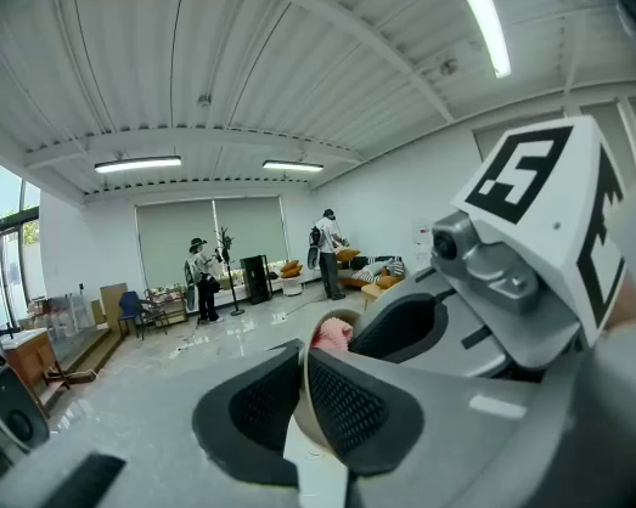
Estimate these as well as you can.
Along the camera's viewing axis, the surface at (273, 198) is 4.81 m out.
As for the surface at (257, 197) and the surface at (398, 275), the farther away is the surface at (257, 197).
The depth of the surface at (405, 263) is 3.53 m.
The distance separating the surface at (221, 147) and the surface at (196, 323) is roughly 3.22 m.
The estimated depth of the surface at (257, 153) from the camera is 3.06 m.
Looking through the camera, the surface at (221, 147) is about 2.55 m away.
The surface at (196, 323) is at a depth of 2.93 m.
